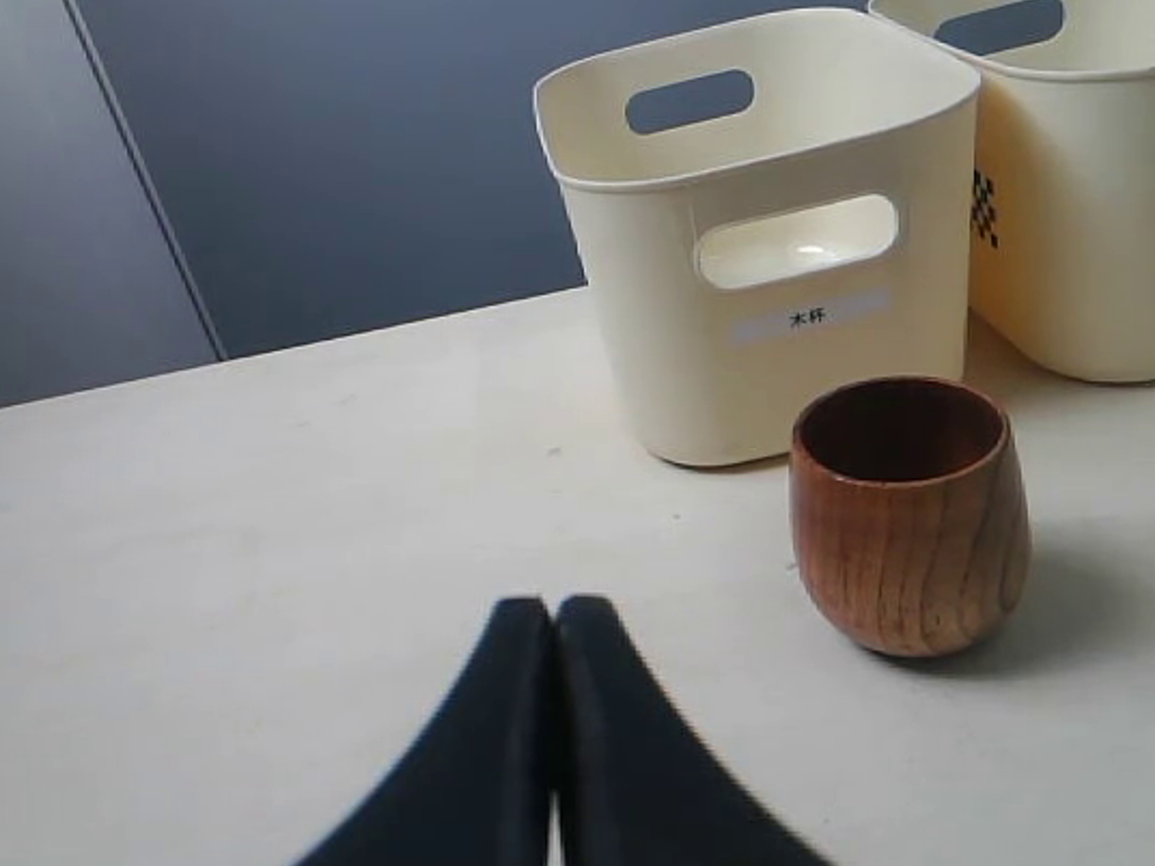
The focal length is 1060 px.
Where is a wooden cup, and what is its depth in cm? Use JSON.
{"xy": [912, 513], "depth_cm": 33.7}
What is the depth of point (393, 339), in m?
0.73
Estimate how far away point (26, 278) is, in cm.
106.3
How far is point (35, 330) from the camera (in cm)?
108.8
